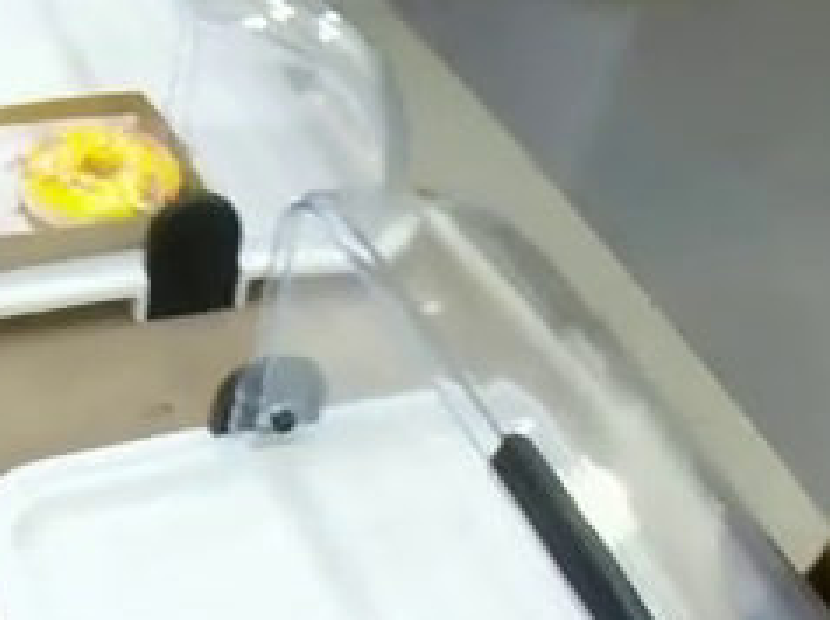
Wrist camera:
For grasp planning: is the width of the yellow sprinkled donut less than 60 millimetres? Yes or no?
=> No.
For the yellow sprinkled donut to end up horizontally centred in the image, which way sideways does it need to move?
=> Right.
